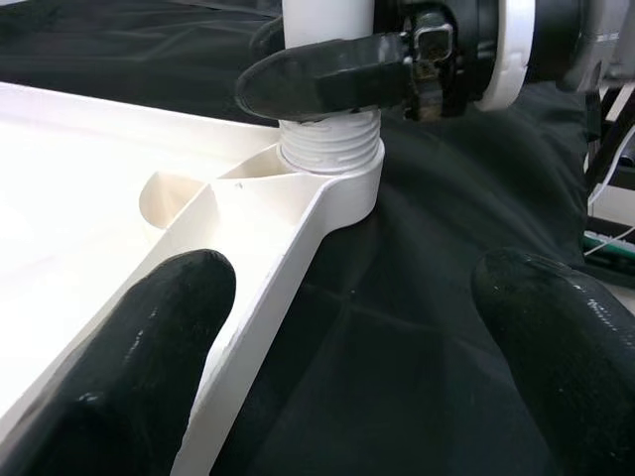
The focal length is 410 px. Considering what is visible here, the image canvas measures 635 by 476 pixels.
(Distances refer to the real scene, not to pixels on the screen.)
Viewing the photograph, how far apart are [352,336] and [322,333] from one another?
1.1 centimetres

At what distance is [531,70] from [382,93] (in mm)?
46

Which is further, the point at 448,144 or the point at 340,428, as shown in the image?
the point at 448,144

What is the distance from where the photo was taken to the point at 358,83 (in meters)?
0.124

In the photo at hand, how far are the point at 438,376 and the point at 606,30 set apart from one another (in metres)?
0.115

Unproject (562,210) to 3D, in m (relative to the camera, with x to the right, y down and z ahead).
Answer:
(0.117, -0.013, 0.194)

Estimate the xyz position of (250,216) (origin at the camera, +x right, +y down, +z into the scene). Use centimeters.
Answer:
(-3.0, -0.9, 16.9)

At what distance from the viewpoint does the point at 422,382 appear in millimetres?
129

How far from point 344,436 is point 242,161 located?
0.125m

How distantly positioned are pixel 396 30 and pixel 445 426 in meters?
0.128

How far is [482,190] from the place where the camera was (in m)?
0.203

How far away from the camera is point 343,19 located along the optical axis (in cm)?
13.0

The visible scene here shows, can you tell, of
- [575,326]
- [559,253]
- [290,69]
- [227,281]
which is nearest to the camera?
[575,326]

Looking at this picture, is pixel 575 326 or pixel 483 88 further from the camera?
pixel 483 88

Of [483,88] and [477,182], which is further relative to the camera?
[477,182]

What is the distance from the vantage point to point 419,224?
184mm

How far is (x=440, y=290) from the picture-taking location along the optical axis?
0.513 feet

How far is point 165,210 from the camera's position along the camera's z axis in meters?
0.177

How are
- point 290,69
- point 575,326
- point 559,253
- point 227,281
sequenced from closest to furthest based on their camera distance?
1. point 575,326
2. point 227,281
3. point 290,69
4. point 559,253

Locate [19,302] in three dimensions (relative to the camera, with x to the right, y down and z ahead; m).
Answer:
(-0.117, 0.025, 0.153)

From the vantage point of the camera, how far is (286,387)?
0.128 m

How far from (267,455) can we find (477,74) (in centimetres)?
12.9

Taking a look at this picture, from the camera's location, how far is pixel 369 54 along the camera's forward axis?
0.122 m
